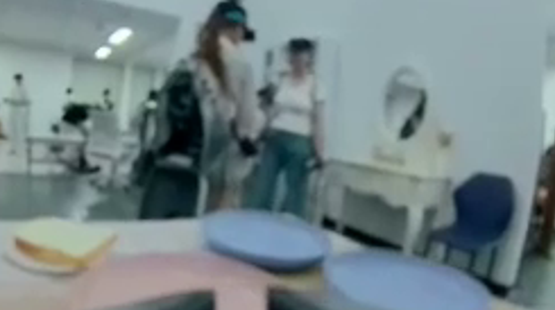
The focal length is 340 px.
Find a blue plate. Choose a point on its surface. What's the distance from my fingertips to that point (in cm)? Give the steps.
Where the fingertips would meet: pixel (259, 282), depth: about 11.0 cm
Blue plate: pixel (266, 240), depth: about 64.7 cm
Forward = object depth - fingertip depth = 64.7 - 11.0 = 53.7 cm
Right of the fingertips: about 5.0 cm
Down from the fingertips: about 17.3 cm
Straight-line distance = sqrt(forward^2 + right^2 + down^2) = sqrt(53.7^2 + 5.0^2 + 17.3^2) = 56.6 cm
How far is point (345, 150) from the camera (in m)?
3.10
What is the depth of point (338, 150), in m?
3.18
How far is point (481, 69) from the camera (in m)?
2.16
